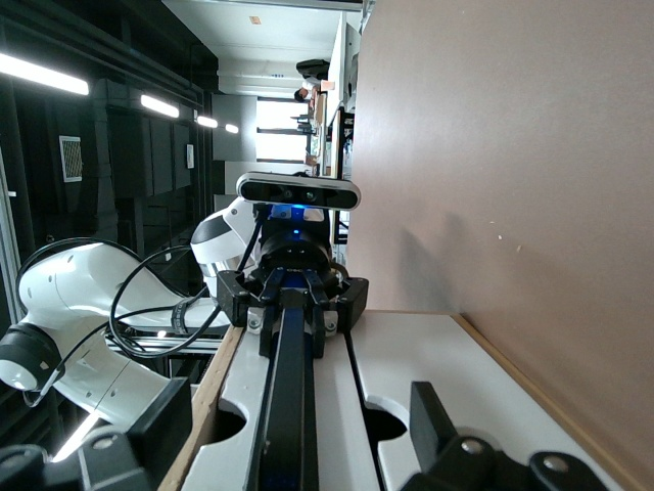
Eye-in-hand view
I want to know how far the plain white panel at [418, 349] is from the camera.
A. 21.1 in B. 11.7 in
B. 11.7 in
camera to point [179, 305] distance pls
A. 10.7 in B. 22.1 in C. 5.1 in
B. 22.1 in
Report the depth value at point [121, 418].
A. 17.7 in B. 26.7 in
B. 26.7 in
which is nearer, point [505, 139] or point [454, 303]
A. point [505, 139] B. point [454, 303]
A. point [505, 139]
